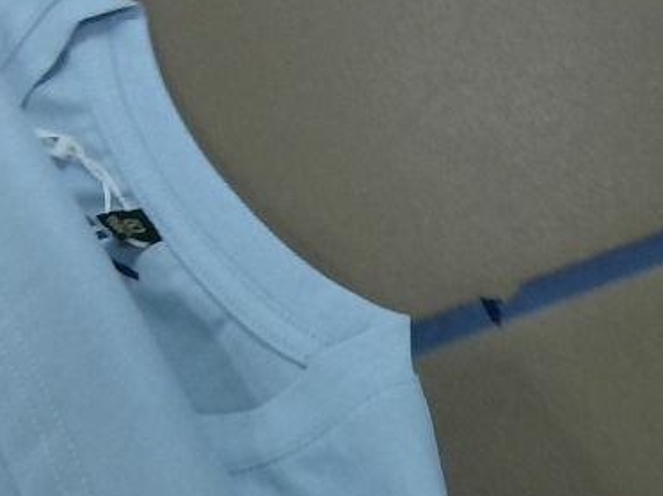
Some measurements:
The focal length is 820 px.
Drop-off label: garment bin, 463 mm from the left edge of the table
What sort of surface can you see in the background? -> It is a plain, brownish-grey surface with a strip of blue tape across it.
From the dark neck label located at (127, 232), how far is the spot at (649, 88)? -> 6.6 in
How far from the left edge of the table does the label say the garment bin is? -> 463 mm
Now find how far the collar located at (224, 267) is from the spot located at (64, 155). -> 2.8 in
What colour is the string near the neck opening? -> White
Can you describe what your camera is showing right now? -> A light blue garment with a dark label and white string at its neck lies on a brownish surface with a blue strip running across it.
